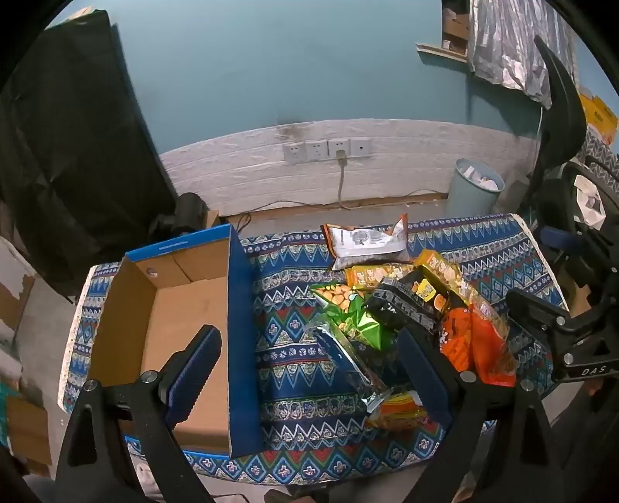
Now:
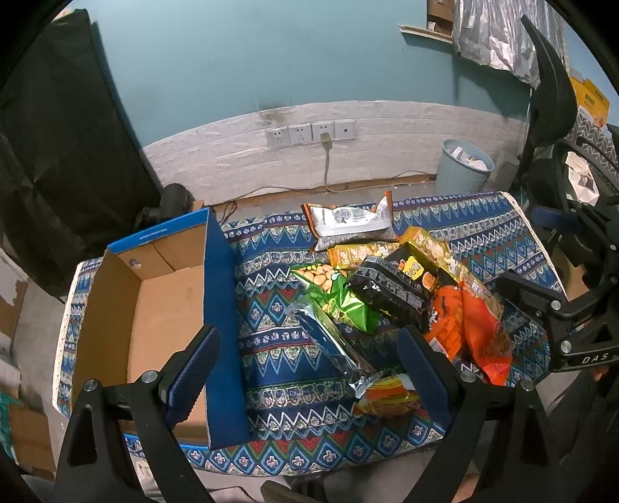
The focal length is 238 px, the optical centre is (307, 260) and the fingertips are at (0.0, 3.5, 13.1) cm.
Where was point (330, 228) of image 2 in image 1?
[349, 249]
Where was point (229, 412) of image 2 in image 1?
[242, 422]
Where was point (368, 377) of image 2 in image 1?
[380, 393]
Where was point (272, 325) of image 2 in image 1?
[290, 341]
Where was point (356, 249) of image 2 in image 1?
[373, 270]
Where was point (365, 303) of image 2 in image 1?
[380, 323]
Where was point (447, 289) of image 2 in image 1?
[457, 311]
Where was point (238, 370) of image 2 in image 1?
[254, 382]
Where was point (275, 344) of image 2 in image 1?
[292, 359]
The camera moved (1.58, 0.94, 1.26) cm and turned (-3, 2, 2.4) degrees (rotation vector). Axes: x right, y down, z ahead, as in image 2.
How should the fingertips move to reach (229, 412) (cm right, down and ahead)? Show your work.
Match in image 1: (242, 422)
Lens distortion: too large to triangulate
Estimated depth ≈ 19.8 cm
Right of the camera ≈ -8.0 cm
Down from the camera ≈ 15.6 cm
Offset = (right, down, depth) − fingertips = (-8.0, 15.6, 19.8) − (0.0, 3.5, 13.1) = (-8.0, 12.1, 6.7) cm
Between the fingers? no
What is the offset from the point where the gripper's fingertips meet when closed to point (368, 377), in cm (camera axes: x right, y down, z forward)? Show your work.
Match in image 1: (380, 393)
Lens distortion: too large to triangulate
Estimated depth ≈ 25.5 cm
Right of the camera ≈ 7.3 cm
Down from the camera ≈ 14.0 cm
Offset = (right, down, depth) − fingertips = (7.3, 14.0, 25.5) − (0.0, 3.5, 13.1) = (7.3, 10.5, 12.4) cm
Between the fingers? no
